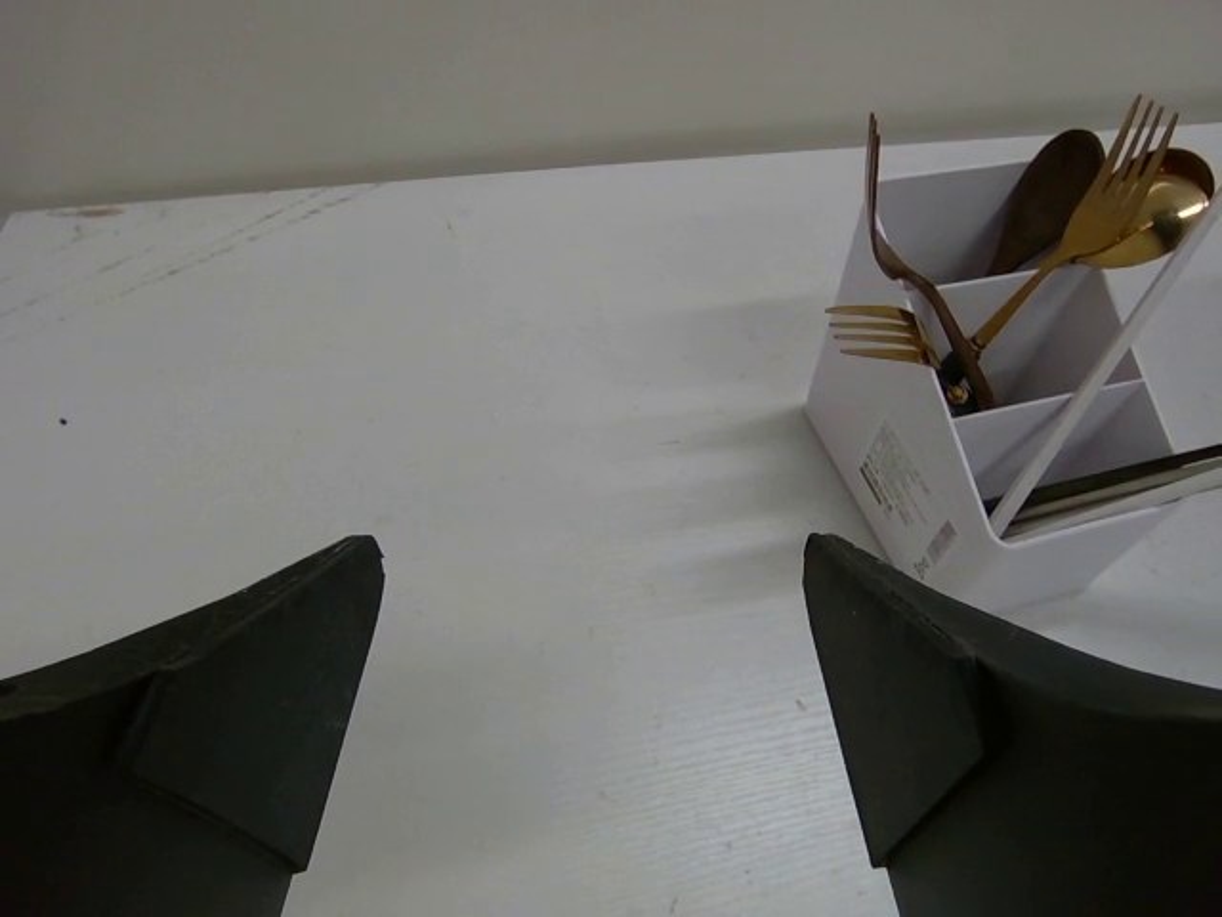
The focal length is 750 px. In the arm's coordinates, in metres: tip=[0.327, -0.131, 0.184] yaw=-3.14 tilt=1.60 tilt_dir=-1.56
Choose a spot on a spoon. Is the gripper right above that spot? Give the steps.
Spoon: pixel (1045, 195)
Spot straight below the gripper: (586, 814)
Gap right in the picture ≈ 0.191 m
Gap up in the picture ≈ 0.212 m
Picture right, in the arm's axes = (cos(yaw), sin(yaw)) = (cos(-3.14), sin(-3.14)) = (-1.000, -0.002)
Picture up, in the arm's axes = (-sin(yaw), cos(yaw)) = (0.002, -1.000)
Move = gap right * picture right + gap up * picture up = 0.191 * (-1.000, -0.002) + 0.212 * (0.002, -1.000) = (-0.191, -0.212) m
New position = tip + move = (0.327, -0.131) + (-0.191, -0.212) = (0.136, -0.343) m
Length of the move = sqrt((-0.191)^2 + (-0.212)^2) = 0.285 m
Lined up (within 0.02 m)? 0.285 >= 0.02, so no
